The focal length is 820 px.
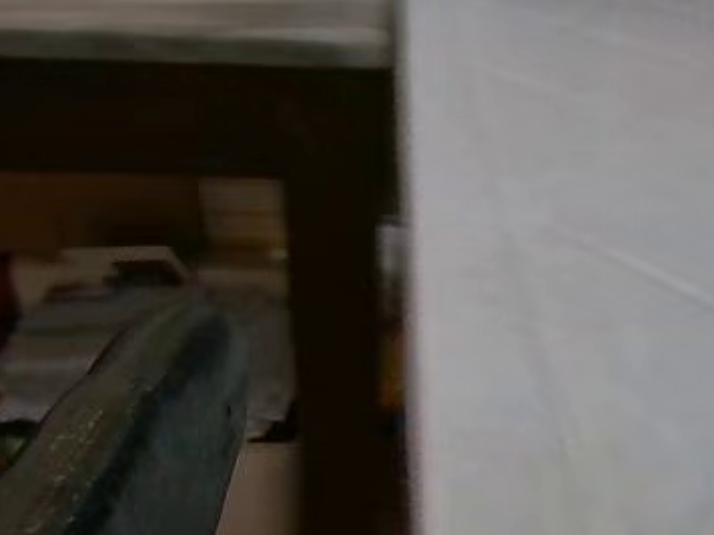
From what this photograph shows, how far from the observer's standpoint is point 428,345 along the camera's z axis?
0.638ft

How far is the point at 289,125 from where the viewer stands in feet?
1.554

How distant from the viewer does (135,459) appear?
0.234 feet

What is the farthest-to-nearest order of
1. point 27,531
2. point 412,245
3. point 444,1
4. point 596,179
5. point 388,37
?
1. point 444,1
2. point 388,37
3. point 596,179
4. point 412,245
5. point 27,531

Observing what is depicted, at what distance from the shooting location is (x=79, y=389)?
0.267ft

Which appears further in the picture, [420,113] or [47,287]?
[47,287]

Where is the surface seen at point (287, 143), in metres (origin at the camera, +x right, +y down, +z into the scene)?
(-0.038, -0.071, 0.482)

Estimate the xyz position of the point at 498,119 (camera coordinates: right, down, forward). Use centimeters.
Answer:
(5.8, -6.1, 33.1)

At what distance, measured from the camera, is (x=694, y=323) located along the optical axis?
0.657ft

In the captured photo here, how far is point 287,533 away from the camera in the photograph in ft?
3.318

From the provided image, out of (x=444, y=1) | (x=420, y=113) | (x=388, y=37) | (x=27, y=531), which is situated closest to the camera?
(x=27, y=531)

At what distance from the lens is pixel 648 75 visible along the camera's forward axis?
0.389 meters

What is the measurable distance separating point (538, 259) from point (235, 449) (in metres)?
0.146

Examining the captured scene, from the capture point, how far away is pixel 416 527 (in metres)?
0.153

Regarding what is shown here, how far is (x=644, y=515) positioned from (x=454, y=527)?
36 mm

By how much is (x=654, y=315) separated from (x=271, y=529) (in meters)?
0.860

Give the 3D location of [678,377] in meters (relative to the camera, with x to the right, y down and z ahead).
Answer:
(0.075, 0.026, 0.182)

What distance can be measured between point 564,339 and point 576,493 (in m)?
0.052

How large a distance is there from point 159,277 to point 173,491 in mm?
970

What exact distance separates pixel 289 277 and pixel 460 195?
296 millimetres

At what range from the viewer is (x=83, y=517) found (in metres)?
0.064

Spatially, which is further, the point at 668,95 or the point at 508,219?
the point at 668,95

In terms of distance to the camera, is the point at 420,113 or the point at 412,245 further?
the point at 420,113
